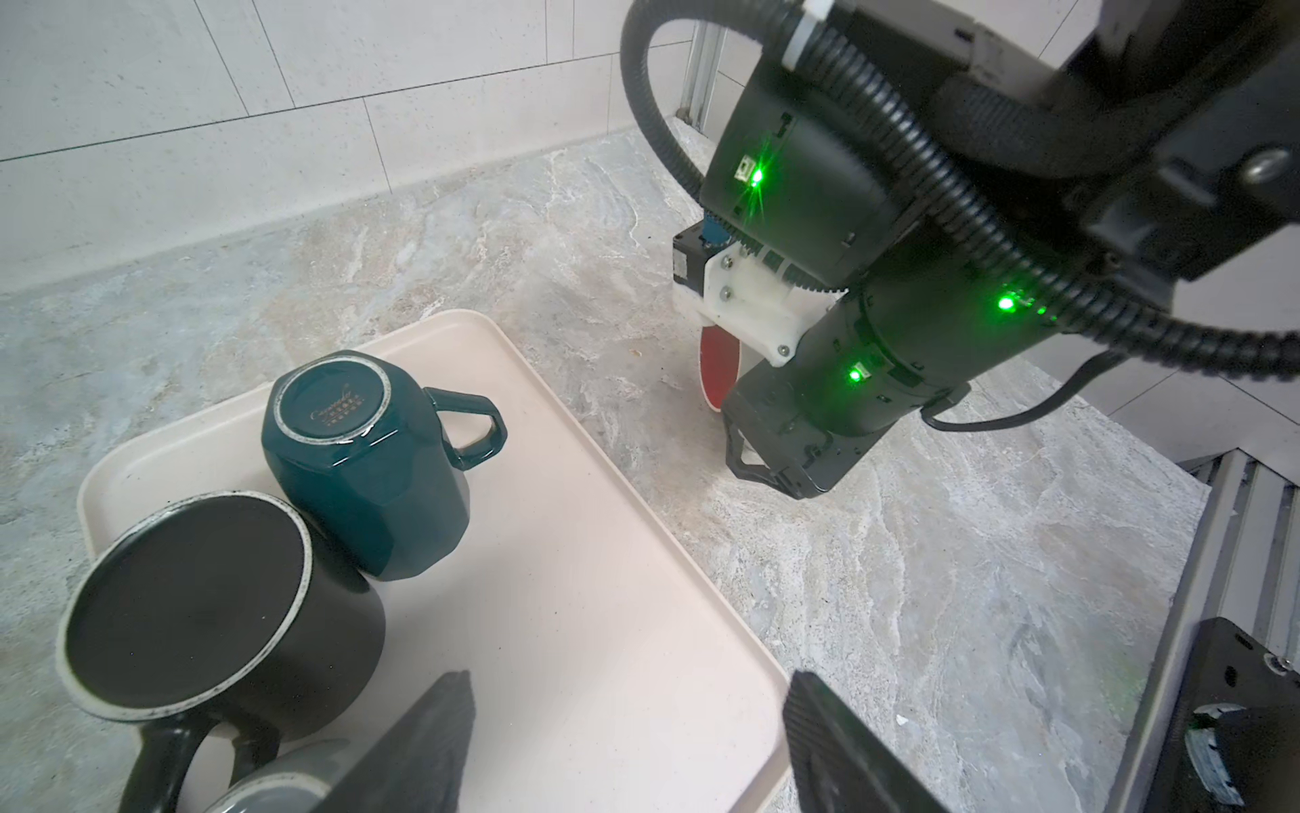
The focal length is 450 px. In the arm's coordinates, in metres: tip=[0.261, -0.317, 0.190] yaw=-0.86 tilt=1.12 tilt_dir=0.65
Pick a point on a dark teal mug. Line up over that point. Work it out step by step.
Dark teal mug: pixel (363, 459)
Spot straight below the gripper: (587, 748)
Error right in the image ~ -0.105 m
Error up in the image ~ 0.088 m
Image right, in the arm's axes = (cos(yaw), sin(yaw)) = (cos(-0.86), sin(-0.86)) = (0.652, -0.758)
Image up, in the arm's axes = (-sin(yaw), cos(yaw)) = (0.758, 0.652)
Move = error right * image right + error up * image up = -0.105 * (0.652, -0.758) + 0.088 * (0.758, 0.652) = (-0.002, 0.137) m
Target = tip + move = (0.261, -0.317) + (-0.002, 0.137) = (0.259, -0.180) m
Length of the move = sqrt((-0.002)**2 + 0.137**2) = 0.137 m
Lined up before moving (within 0.02 m)? 0.137 >= 0.02, so no
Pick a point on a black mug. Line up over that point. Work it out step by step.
Black mug: pixel (223, 622)
Spot straight below the gripper: (587, 748)
Error right in the image ~ -0.138 m
Error up in the image ~ 0.029 m
Image right, in the arm's axes = (cos(yaw), sin(yaw)) = (cos(-0.86), sin(-0.86)) = (0.652, -0.758)
Image up, in the arm's axes = (-sin(yaw), cos(yaw)) = (0.758, 0.652)
Move = error right * image right + error up * image up = -0.138 * (0.652, -0.758) + 0.029 * (0.758, 0.652) = (-0.068, 0.124) m
Target = tip + move = (0.261, -0.317) + (-0.068, 0.124) = (0.193, -0.193) m
Length of the move = sqrt((-0.068)**2 + 0.124**2) = 0.141 m
Lined up before moving (within 0.02 m)? 0.141 >= 0.02, so no
